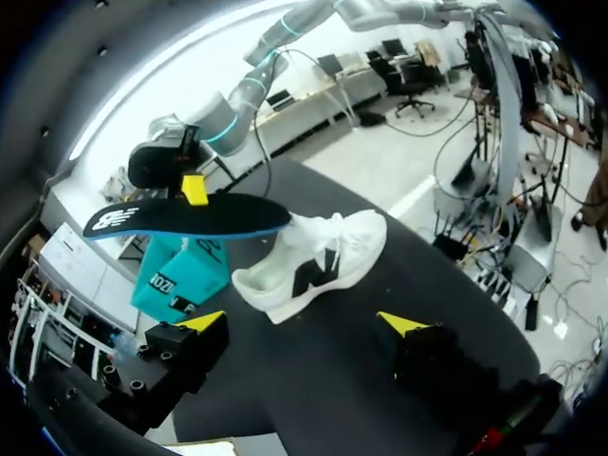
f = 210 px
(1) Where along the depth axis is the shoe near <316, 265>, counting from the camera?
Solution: 12.9 inches
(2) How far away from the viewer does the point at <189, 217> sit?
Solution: 7.4 inches
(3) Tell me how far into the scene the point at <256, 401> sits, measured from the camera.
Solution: 10.3 inches
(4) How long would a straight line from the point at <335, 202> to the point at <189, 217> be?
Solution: 15.8 inches
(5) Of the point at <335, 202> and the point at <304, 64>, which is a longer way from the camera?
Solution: the point at <304, 64>
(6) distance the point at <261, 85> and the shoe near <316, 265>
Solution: 19.8 inches
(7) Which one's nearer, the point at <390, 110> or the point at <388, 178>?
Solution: the point at <388, 178>
